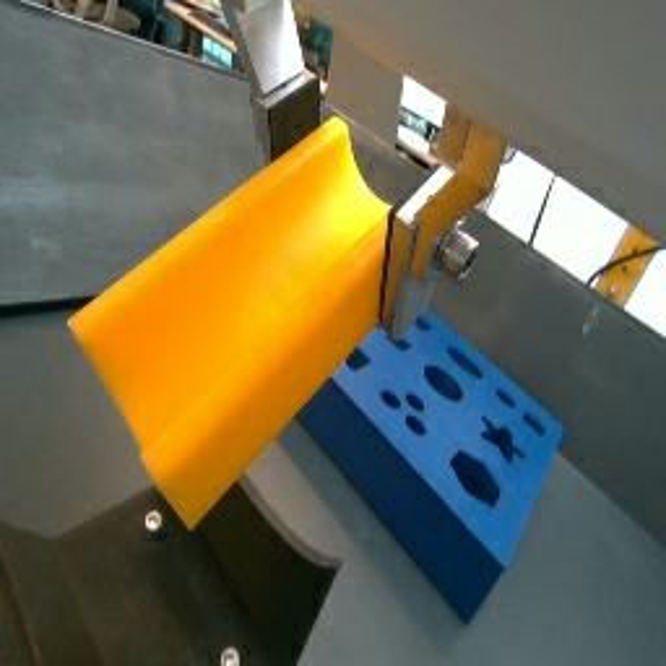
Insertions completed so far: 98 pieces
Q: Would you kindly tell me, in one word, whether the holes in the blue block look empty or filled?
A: Empty
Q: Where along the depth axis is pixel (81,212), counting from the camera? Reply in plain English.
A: It's roughly 36.1 cm from the lens.
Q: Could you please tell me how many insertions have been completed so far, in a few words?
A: 98 pieces
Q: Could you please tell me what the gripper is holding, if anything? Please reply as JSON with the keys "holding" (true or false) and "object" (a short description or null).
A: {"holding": true, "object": "yellow block with a curved hollow"}
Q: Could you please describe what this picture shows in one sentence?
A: A robot gripper holds a yellow block with a curved hollow above a grey surface, where a blue block with variously shaped holes is lying.
